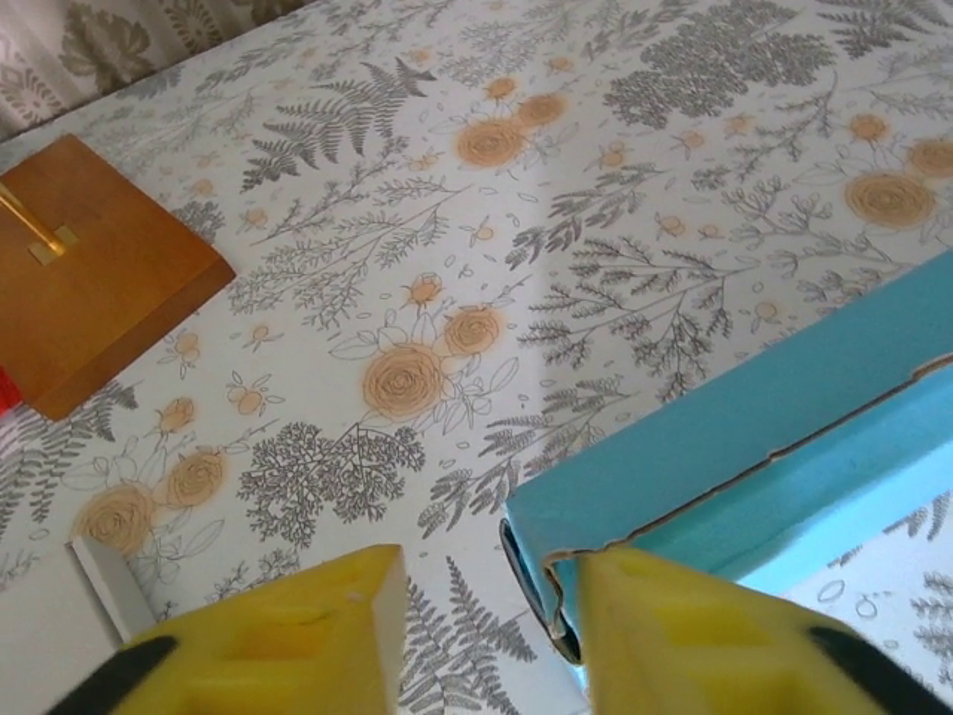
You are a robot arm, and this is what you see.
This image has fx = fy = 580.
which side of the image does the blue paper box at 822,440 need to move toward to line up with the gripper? left
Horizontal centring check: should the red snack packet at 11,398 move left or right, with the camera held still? right
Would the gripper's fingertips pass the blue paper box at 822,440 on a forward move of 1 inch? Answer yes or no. Yes.
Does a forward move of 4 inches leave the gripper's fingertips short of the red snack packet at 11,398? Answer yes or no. Yes.
